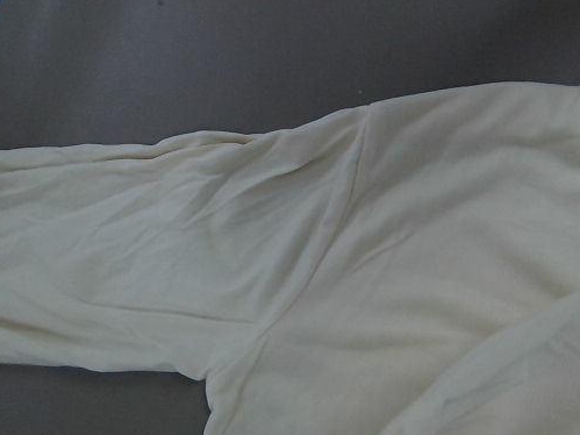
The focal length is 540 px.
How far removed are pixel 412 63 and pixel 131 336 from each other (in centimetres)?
21.0

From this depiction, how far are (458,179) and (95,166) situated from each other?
20.2 cm

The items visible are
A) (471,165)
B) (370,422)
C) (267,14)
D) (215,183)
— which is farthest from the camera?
(267,14)

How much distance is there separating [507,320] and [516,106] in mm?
110

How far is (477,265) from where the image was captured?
0.843 feet

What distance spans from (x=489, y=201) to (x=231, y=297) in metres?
0.139

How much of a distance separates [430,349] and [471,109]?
125 millimetres

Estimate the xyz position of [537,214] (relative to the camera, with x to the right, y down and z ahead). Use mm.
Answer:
(121, -1, 258)

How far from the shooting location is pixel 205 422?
0.264m

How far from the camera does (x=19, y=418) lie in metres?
0.285

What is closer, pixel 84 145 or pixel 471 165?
pixel 471 165

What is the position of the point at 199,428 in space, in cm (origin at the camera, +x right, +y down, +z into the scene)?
(-4.5, 10.4, 26.4)

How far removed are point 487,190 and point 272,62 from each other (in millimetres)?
141

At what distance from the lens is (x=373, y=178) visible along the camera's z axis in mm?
280

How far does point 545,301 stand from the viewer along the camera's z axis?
0.246 meters

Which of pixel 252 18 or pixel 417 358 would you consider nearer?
pixel 417 358

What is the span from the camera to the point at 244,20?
12.80 inches

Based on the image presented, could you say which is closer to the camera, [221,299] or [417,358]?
[417,358]

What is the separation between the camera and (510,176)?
0.871 feet

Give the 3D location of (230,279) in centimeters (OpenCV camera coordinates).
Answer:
(-3.1, 3.3, 28.2)

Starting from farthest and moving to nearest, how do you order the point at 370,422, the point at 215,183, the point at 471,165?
the point at 215,183 > the point at 471,165 > the point at 370,422

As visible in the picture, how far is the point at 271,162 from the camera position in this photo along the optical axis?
29.5cm

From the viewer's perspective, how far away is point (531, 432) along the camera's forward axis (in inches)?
9.02
